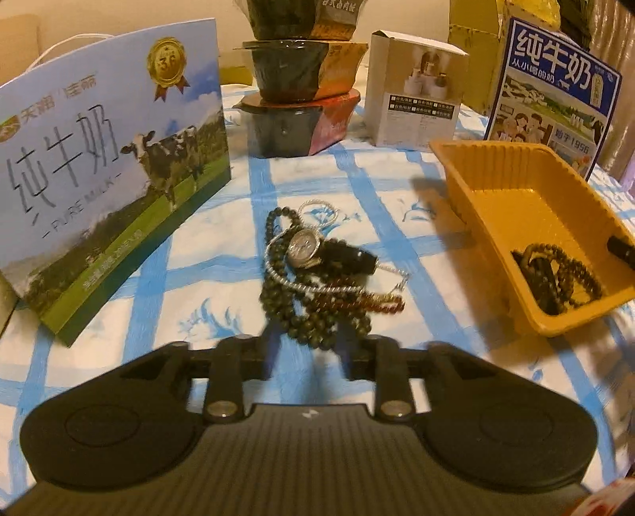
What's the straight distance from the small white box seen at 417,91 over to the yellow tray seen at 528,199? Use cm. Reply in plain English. The Euclidean distance from the small white box seen at 417,91 to the yellow tray seen at 528,199 measures 22.0cm.
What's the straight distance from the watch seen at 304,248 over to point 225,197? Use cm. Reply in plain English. The Euclidean distance from the watch seen at 304,248 to point 225,197 measures 13.4cm.
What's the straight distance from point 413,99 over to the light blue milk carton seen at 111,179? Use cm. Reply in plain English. The Euclidean distance from point 413,99 to the light blue milk carton seen at 111,179 measures 39.6cm.
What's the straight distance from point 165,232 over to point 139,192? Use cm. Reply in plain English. The Euclidean distance from point 165,232 to point 139,192 measures 5.5cm.
